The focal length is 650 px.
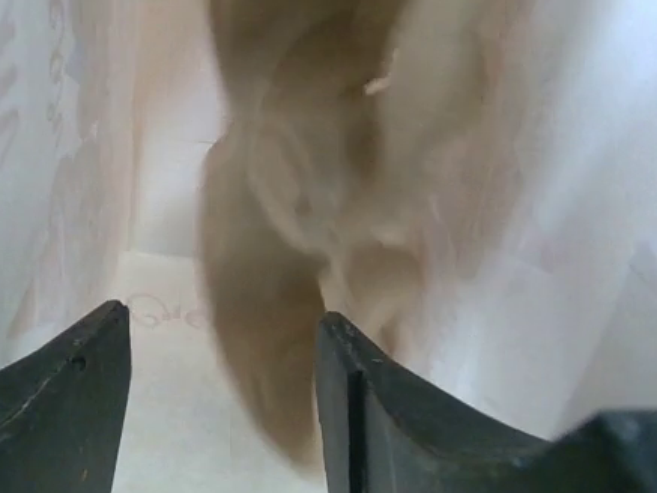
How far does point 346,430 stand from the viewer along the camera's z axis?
100 mm

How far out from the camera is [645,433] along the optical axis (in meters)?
0.04

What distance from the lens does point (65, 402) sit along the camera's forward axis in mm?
95

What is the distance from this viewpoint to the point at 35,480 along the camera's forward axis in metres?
0.08

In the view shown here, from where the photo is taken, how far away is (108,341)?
0.401ft

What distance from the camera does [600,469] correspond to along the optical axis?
0.120 ft
